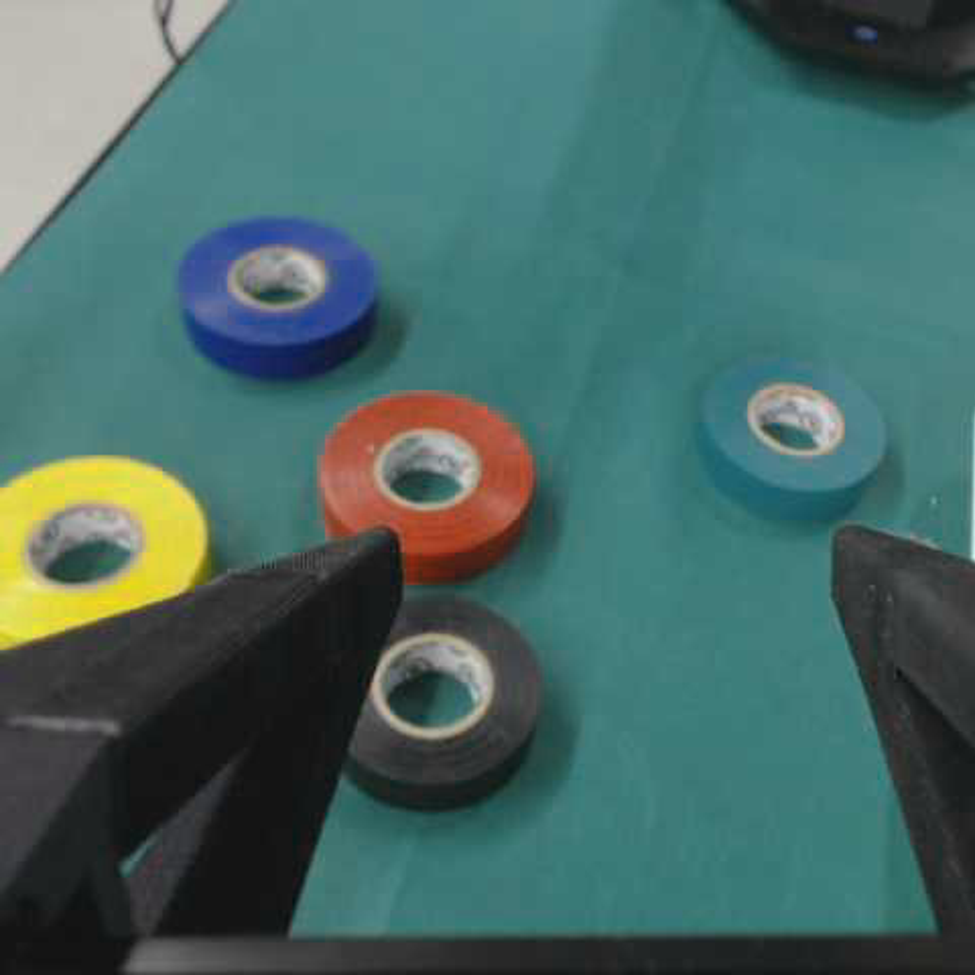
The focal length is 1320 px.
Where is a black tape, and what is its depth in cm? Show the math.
Position in the image: (403, 770)
Edges: (416, 807), (487, 610)
Span in the image = sqrt((487 - 416)^2 + (807 - 610)^2) = 209 px
Real span: about 6.5 cm
Depth = focal length * real span / span in the image = 1320 * 6.5 / 209 = 41.1 cm
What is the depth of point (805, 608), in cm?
45.7
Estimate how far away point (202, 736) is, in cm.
10.2
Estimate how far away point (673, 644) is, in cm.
43.8
